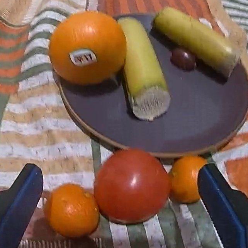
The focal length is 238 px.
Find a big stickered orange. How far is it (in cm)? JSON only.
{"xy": [88, 47], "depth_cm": 17.3}
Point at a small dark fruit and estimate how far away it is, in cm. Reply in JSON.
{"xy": [183, 57], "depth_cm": 24.0}
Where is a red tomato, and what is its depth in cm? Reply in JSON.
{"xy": [131, 185], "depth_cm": 13.1}
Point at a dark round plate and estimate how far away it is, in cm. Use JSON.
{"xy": [190, 121], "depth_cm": 20.8}
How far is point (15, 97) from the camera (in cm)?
21.6
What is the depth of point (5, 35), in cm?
26.5
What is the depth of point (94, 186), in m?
0.145
